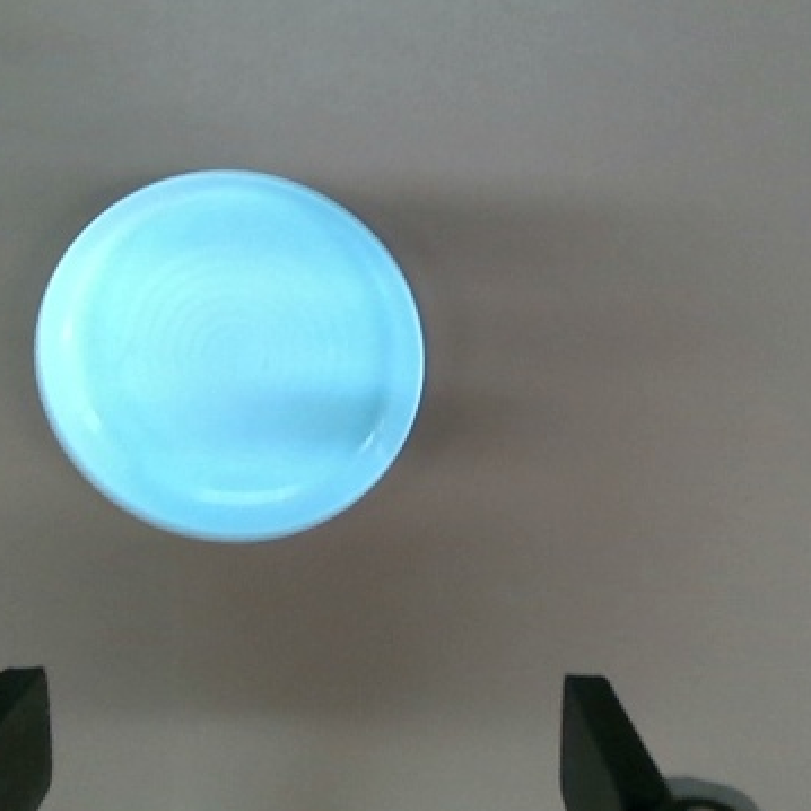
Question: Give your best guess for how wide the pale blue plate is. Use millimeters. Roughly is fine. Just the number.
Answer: 188

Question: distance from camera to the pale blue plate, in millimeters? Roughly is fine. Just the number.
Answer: 436

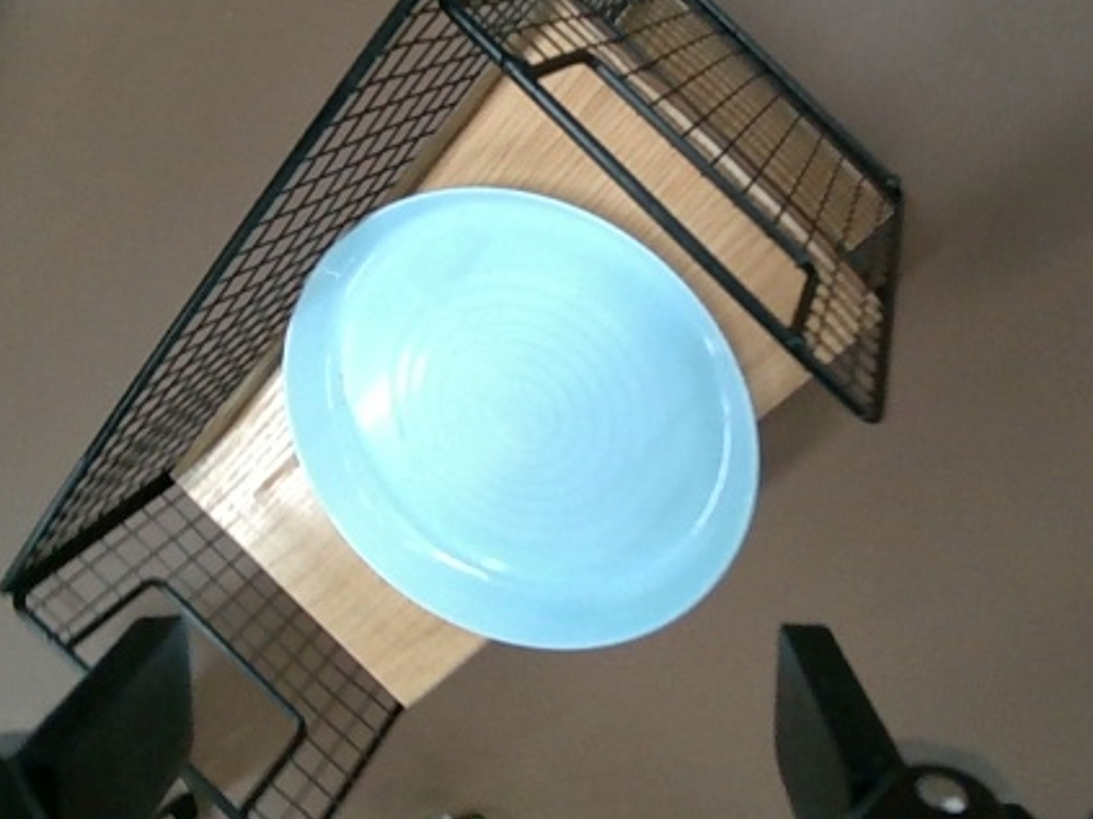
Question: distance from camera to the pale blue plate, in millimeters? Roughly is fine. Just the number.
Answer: 333

